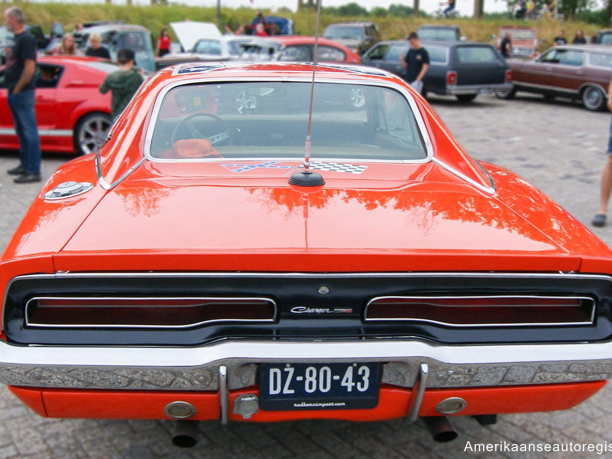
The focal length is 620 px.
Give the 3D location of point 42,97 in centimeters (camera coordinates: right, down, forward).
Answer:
(-351, -176, 823)

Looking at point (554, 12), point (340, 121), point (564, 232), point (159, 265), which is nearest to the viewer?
point (159, 265)

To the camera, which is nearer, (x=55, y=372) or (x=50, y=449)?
(x=55, y=372)

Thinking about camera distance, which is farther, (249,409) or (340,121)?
(340,121)

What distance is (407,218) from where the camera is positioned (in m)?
2.26

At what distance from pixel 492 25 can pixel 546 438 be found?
36730 millimetres

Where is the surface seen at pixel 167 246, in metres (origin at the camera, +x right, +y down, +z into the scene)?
(-0.45, 0.06, 2.00)

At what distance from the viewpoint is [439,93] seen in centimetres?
1496

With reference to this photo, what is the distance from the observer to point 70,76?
8348 mm

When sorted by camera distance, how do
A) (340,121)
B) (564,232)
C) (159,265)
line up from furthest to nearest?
(340,121)
(564,232)
(159,265)

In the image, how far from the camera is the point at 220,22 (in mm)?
33937

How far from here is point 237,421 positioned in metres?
2.18

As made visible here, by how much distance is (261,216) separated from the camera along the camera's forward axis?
2206mm

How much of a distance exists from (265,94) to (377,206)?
115 cm

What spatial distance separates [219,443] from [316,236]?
121cm

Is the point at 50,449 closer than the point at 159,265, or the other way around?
the point at 159,265

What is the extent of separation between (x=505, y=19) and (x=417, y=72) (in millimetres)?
33278

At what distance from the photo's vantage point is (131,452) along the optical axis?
265 cm

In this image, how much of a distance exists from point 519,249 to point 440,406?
0.61m

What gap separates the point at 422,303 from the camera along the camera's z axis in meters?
2.11

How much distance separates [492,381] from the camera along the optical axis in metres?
2.11

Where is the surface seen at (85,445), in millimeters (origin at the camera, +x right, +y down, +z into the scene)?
(-957, 936, 2682)

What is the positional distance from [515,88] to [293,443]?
15.7 metres
